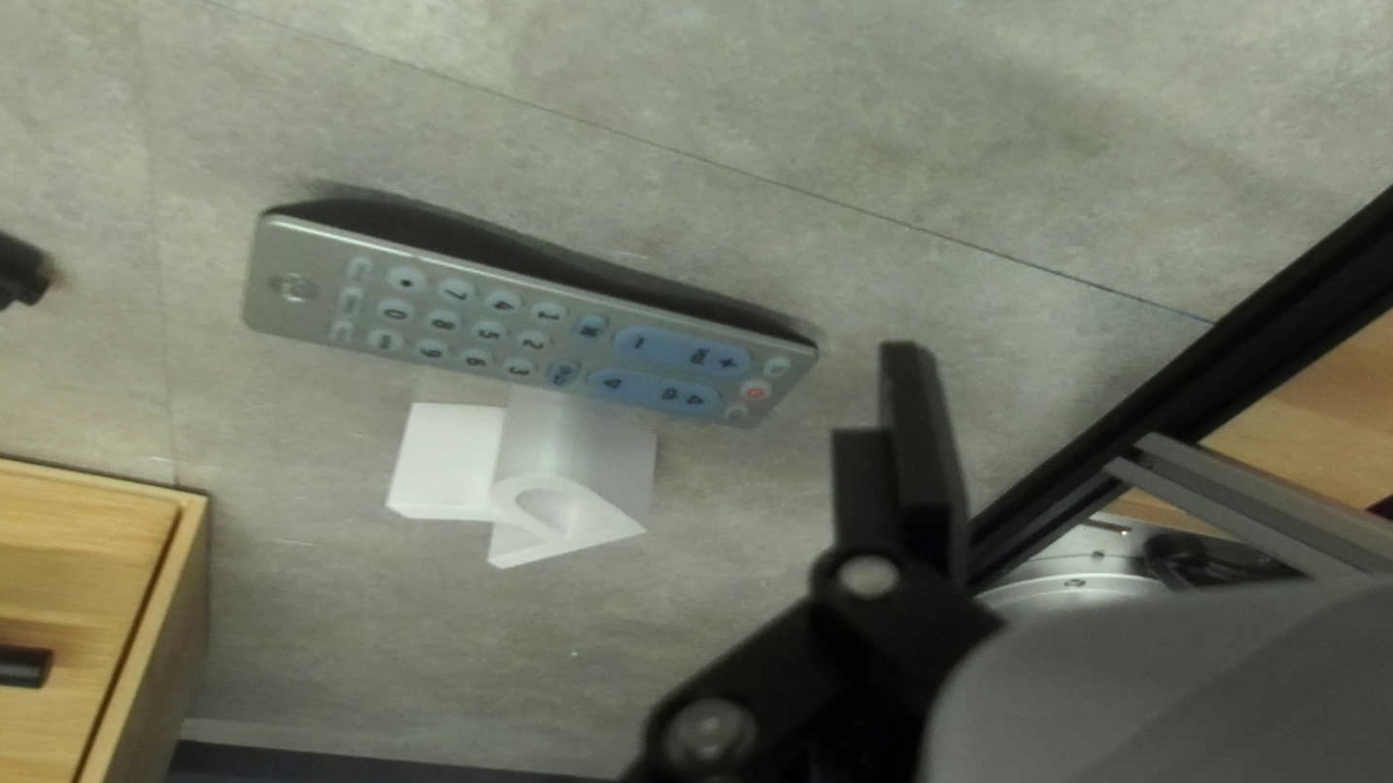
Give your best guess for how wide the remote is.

4.2 centimeters

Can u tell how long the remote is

15.0 centimeters

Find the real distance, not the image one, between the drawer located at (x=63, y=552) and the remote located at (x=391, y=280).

21.2 centimeters

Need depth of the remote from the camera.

26.5 centimeters

